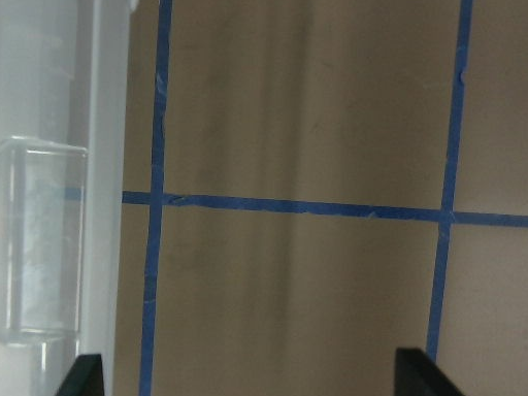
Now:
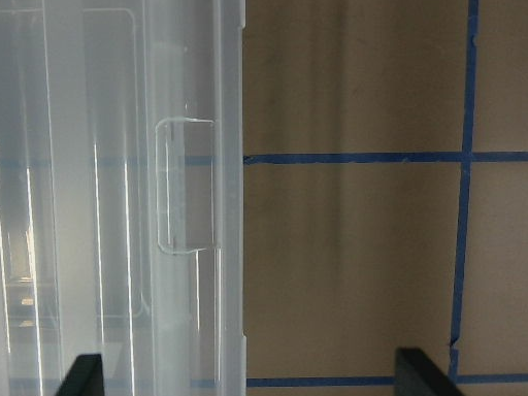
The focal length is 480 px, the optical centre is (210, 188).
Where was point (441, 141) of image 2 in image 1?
[417, 195]
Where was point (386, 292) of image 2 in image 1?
[340, 377]
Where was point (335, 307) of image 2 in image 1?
[276, 393]
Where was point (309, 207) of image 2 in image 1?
[251, 265]
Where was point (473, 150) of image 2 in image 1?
[455, 208]
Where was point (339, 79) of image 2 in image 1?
[298, 110]
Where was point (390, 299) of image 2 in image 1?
[344, 386]
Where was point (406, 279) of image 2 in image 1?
[366, 363]
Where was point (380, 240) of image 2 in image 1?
[336, 312]
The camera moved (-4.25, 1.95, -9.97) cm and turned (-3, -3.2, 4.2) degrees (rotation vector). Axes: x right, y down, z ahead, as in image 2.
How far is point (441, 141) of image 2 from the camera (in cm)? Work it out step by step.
Match in image 1: (417, 195)
Lens distortion: small
With the camera's turn undone = (417, 195) rotated by (3, 3.2, -4.2) degrees = (449, 153)
Parallax in y = 153 − 141 = 12 px
Pixels from centre = 153 − 188 = -35 px
Depth = (focal length × move down − pixels from centre × move ahead) ÷ parallax = (480 × 1.95 − (-35) × (-9.97)) ÷ 12 = (936 − 348.95) ÷ 12 = 587.05 ÷ 12 = 48.9 cm
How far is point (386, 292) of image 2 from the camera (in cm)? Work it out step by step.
Match in image 1: (340, 377)
Lens distortion: small
With the camera's turn undone = (340, 377) rotated by (3, 3.2, -4.2) degrees = (379, 341)
Parallax in y = 341 − 292 = 49 px
Pixels from centre = 341 − 188 = 153 px
Depth = (focal length × move down − pixels from centre × move ahead) ÷ parallax = (480 × 1.95 − 153 × (-9.97)) ÷ 49 = (936 − (-1525.41)) ÷ 49 = 2461.41 ÷ 49 = 50.2 cm
